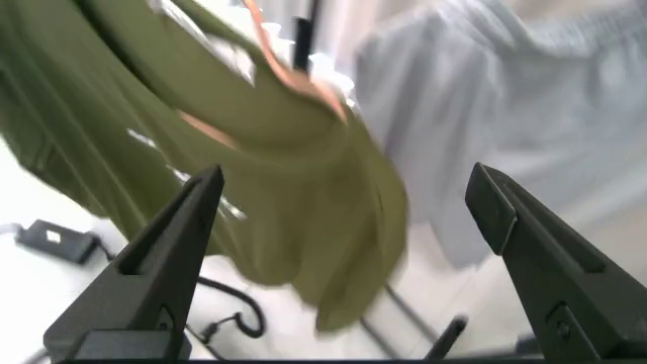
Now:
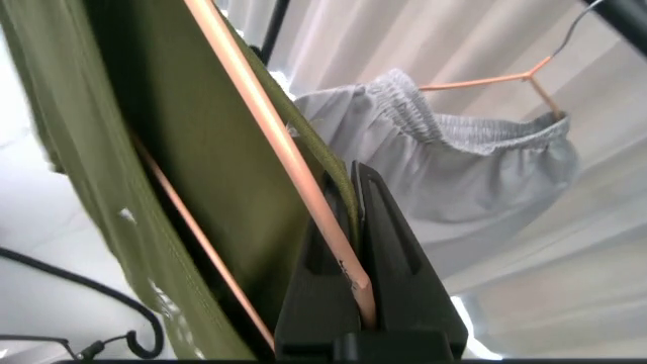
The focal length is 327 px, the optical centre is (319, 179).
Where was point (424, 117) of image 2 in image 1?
[506, 25]
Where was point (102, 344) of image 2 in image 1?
[215, 325]
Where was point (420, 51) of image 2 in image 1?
out of view
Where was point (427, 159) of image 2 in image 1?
[511, 77]
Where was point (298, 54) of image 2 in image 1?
[336, 26]
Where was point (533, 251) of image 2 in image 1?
[641, 176]
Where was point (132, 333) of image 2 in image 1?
[239, 314]
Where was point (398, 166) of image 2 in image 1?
[479, 91]
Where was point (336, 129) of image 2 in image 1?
[410, 64]
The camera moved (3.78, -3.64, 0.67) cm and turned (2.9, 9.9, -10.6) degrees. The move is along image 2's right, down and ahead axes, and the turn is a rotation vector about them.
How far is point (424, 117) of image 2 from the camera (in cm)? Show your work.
In image 1: (506, 25)
Lens distortion: small
Without the rotation = (506, 25) rotated by (-2.9, -9.9, 10.6) degrees = (455, 84)
Shift in y = 84 - 117 = -33 px
Pixels from centre = 84 - 179 = -95 px
Depth = (focal length * move down - pixels from centre * move ahead) / shift = (327 * (-3.64) - (-95) * 0.67) / (-33) = (-1190.28 - (-63.65)) / (-33) = -1126.63 / (-33) = 34.1 cm
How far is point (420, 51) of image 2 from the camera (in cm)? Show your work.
In image 1: out of view, so can't triangulate
Depth: about 108.0 cm
